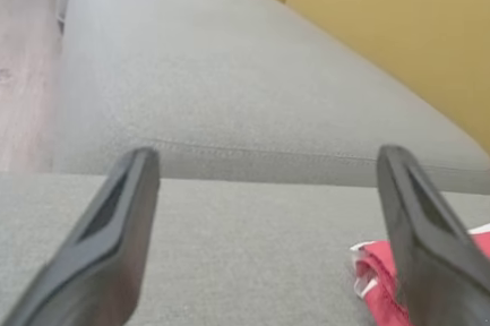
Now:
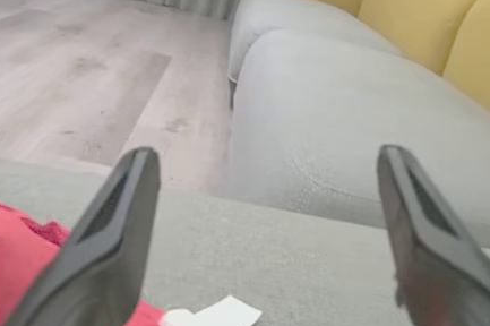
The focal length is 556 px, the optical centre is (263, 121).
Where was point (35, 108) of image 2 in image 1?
out of view
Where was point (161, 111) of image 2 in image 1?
out of view
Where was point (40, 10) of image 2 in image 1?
out of view
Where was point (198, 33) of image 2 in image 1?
out of view
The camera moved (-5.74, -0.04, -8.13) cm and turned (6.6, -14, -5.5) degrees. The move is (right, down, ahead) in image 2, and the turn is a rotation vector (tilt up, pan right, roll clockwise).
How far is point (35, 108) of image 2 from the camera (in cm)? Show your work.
Same point in image 1: out of view, so can't triangulate
Depth: about 149.2 cm
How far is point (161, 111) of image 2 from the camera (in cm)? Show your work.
Same point in image 1: out of view, so can't triangulate
Depth: about 171.3 cm
